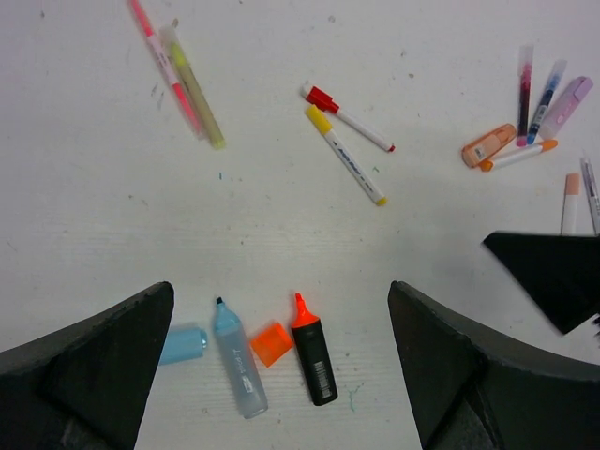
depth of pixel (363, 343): 0.352 m.
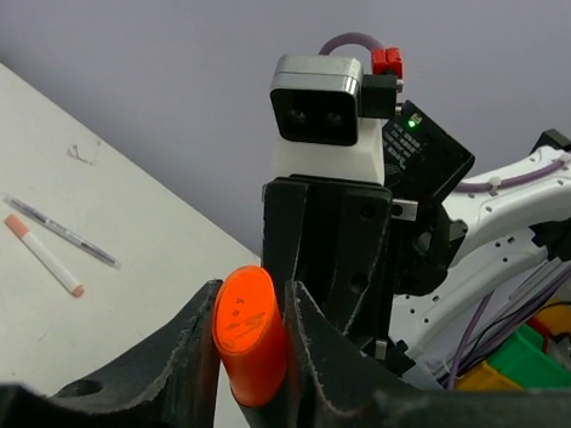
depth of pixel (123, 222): 0.661 m.
